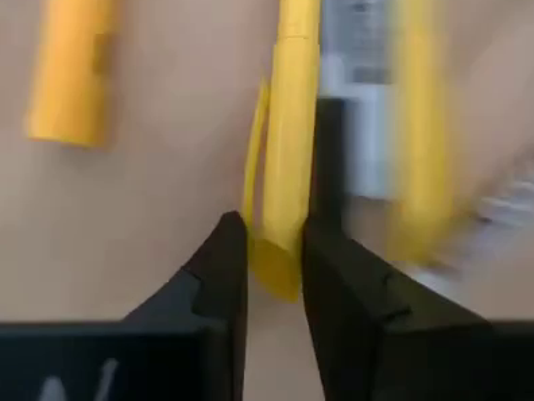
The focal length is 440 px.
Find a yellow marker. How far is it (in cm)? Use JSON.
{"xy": [69, 95], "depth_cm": 11.4}
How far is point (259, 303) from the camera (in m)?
0.13
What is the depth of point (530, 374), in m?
0.04
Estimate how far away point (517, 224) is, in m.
0.13
